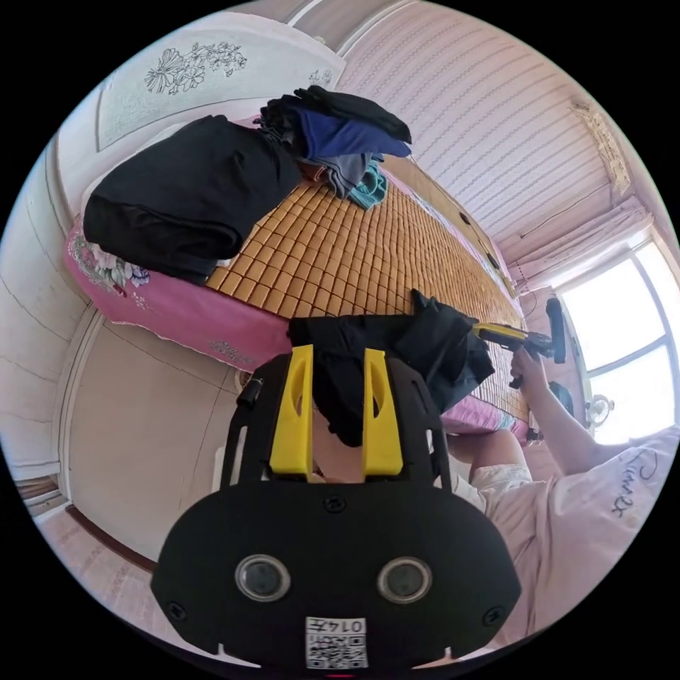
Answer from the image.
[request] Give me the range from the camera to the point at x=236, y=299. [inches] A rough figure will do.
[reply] Estimated at 10 inches.
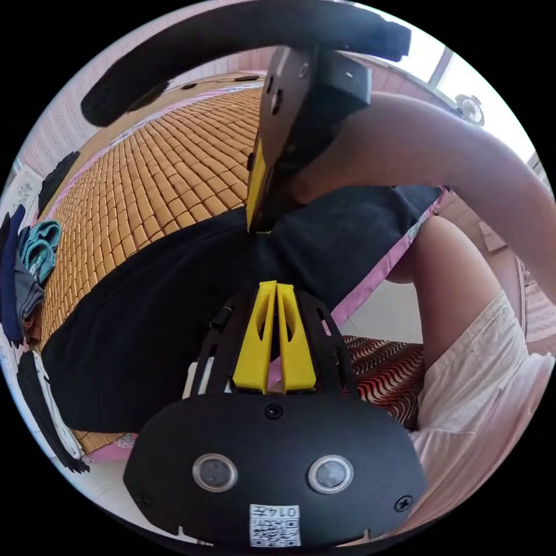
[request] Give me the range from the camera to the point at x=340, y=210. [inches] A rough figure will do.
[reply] Estimated at 8 inches.
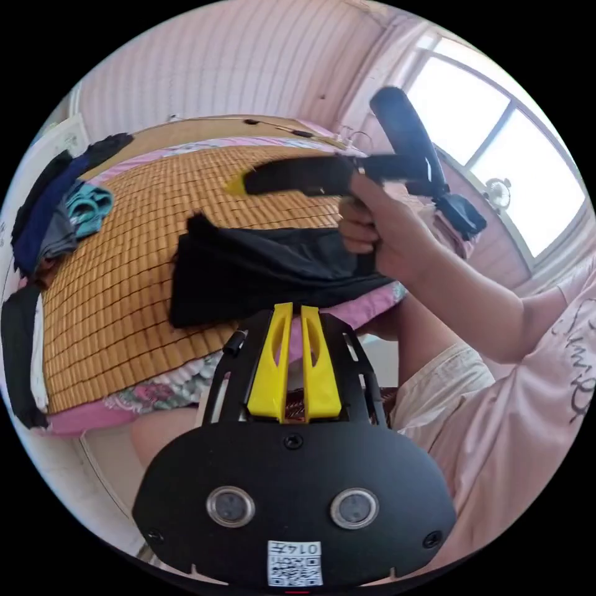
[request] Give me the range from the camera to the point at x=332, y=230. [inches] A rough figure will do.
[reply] Estimated at 15 inches.
